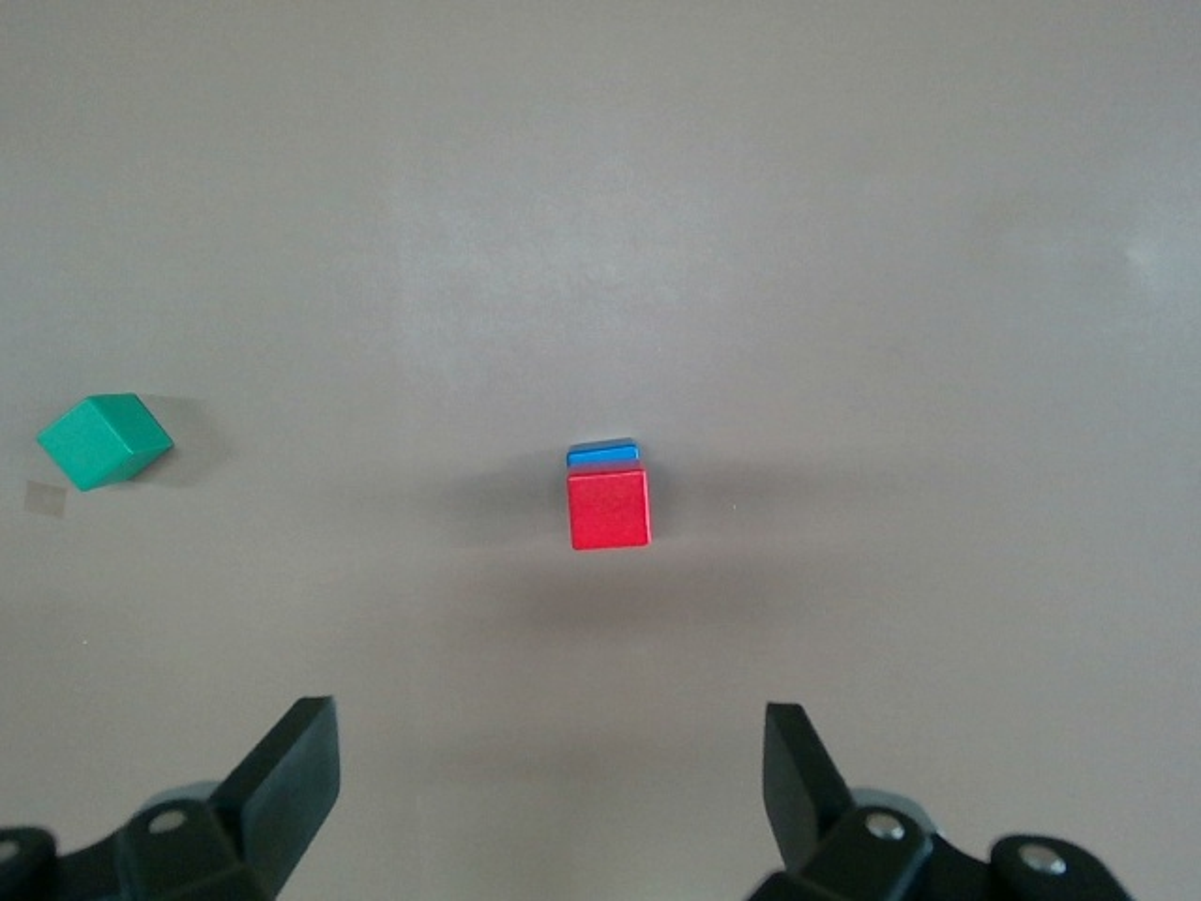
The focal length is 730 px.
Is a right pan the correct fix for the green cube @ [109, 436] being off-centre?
No
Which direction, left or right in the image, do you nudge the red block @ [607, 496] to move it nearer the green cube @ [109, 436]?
Left
